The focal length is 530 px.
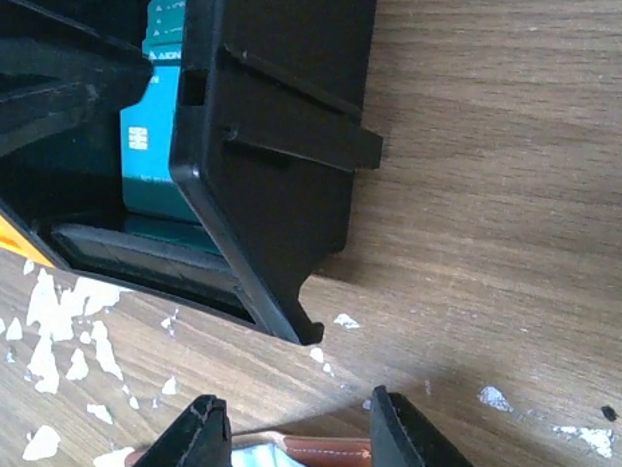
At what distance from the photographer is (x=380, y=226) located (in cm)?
16.3

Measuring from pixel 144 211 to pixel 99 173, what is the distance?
22 mm

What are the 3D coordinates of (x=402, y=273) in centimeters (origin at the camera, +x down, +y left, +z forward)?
(1.2, -2.7, 15.8)

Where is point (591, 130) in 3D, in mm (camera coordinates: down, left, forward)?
(-26, -70, 132)

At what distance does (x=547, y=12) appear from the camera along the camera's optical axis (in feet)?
0.456

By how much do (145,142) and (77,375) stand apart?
0.413ft

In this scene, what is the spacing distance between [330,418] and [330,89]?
0.337 feet

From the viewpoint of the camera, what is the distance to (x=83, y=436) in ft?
0.799

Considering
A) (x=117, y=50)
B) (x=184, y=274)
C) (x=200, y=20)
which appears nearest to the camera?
(x=200, y=20)

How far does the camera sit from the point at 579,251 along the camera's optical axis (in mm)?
132

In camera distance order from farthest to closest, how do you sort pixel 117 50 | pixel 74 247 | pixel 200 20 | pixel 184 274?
pixel 74 247 → pixel 184 274 → pixel 117 50 → pixel 200 20

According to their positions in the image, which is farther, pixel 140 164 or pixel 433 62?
pixel 140 164

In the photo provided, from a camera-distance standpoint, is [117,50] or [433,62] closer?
[117,50]

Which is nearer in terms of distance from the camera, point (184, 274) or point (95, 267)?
point (184, 274)

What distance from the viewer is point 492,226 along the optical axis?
0.144m

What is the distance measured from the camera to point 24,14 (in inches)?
4.06

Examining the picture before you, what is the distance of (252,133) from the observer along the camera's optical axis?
0.106 meters

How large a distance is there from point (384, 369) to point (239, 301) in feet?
0.167

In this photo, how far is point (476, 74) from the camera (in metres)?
0.149

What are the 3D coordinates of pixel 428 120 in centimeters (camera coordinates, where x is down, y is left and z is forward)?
(-3.3, -3.4, 15.6)

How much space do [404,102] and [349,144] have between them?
0.031m

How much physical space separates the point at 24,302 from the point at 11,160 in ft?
0.434

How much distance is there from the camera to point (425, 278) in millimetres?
154
